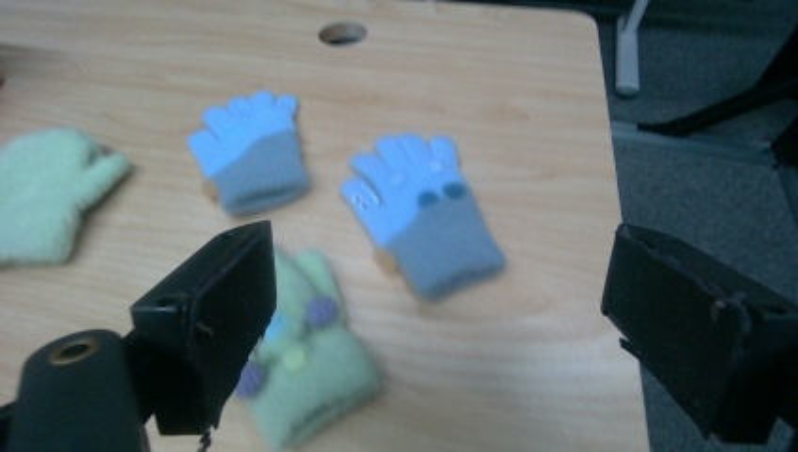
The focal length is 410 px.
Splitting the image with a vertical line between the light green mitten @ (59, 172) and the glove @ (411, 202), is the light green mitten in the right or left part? Left.
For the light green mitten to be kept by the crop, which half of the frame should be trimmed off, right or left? Right.
